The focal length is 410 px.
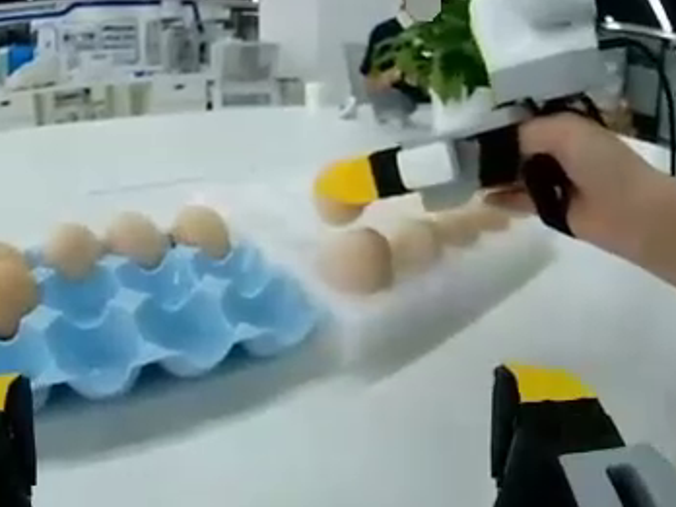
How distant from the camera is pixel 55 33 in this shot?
4160mm

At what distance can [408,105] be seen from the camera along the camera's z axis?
3.450ft

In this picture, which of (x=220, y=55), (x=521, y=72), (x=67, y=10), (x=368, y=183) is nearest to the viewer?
(x=521, y=72)

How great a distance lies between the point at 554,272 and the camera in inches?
13.88

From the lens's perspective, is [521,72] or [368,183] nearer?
[521,72]

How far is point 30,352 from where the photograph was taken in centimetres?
15.6

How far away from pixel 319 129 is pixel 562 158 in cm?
77.3

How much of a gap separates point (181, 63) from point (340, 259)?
3.45 metres

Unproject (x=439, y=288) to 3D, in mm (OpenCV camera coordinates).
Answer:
(67, 24, 265)

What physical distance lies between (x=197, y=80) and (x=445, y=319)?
9.179ft

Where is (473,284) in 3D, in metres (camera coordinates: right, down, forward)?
(0.101, 0.025, 0.296)

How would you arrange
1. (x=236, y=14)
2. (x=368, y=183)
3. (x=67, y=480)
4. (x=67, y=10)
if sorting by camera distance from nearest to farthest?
(x=67, y=480)
(x=368, y=183)
(x=67, y=10)
(x=236, y=14)

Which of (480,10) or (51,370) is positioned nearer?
(51,370)

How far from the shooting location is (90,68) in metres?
2.61

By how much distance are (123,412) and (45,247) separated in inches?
4.66

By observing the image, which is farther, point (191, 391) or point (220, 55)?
point (220, 55)

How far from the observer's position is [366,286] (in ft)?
0.80

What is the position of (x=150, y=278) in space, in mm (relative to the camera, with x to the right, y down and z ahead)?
(-116, 19, 240)

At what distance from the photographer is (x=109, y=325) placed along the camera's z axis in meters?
0.18

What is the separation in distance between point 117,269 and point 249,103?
9.664 feet

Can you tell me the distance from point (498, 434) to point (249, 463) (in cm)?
11.6

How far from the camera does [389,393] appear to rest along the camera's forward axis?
216 mm

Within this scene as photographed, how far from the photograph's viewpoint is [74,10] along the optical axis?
4170 millimetres
